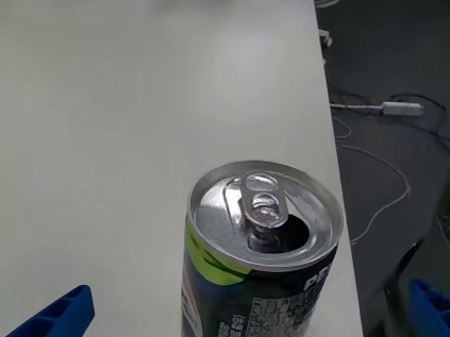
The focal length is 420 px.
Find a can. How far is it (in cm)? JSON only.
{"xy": [257, 255], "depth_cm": 12.4}
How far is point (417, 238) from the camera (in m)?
1.49
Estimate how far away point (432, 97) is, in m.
2.42
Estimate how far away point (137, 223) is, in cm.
26.4
